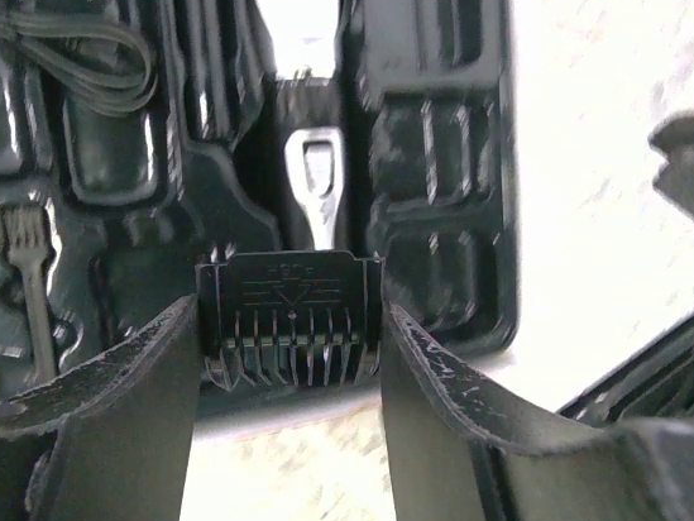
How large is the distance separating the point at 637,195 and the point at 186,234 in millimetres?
297

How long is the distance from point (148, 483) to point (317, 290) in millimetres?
68

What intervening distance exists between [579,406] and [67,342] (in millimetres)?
313

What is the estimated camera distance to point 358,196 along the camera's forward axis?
0.229 meters

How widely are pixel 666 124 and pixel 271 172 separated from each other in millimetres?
144

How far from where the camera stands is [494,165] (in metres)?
0.249

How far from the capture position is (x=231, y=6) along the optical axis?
0.651 ft

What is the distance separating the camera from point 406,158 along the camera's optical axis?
235 millimetres

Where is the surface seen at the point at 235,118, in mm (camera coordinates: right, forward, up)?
(-43, 205, 54)

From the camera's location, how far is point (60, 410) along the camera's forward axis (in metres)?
0.073

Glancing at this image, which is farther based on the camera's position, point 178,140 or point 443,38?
point 443,38

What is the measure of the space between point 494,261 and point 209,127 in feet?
0.465

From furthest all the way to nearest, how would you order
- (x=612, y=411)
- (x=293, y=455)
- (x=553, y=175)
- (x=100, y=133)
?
(x=612, y=411), (x=553, y=175), (x=293, y=455), (x=100, y=133)

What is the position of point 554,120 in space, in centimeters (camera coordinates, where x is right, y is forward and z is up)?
(12.2, 32.6, 8.3)

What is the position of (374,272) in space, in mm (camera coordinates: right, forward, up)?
(7, 145, -3)

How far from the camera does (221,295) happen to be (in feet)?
0.457

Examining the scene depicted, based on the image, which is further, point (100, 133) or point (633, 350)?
point (633, 350)

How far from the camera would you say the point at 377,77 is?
225 mm

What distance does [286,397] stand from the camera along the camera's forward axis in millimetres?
228

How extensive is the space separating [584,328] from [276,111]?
9.91 inches

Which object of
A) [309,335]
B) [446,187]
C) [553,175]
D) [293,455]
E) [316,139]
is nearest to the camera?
[309,335]

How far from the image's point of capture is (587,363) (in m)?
0.362

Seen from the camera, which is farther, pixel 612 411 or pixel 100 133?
pixel 612 411
